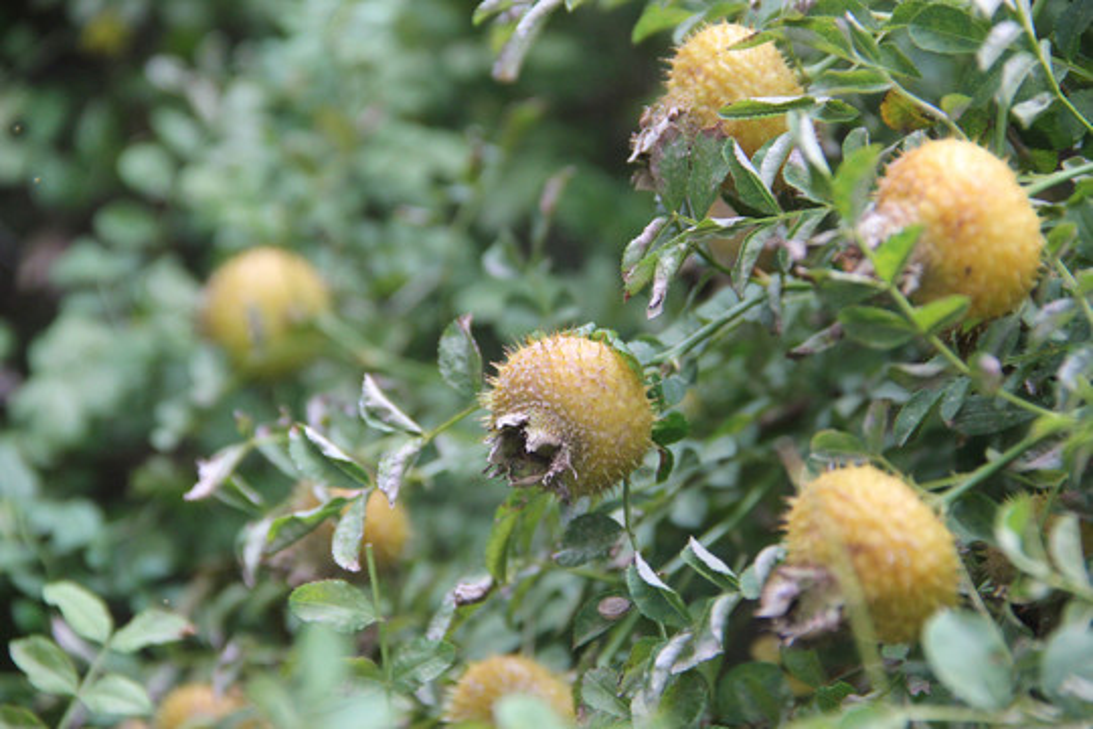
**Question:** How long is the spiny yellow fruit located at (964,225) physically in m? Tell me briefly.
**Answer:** Physically, the spiny yellow fruit located at (964,225) is about 0.036 m in length.

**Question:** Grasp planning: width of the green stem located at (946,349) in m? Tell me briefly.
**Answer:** Edge to edge, the green stem located at (946,349) spans 0.002 m.

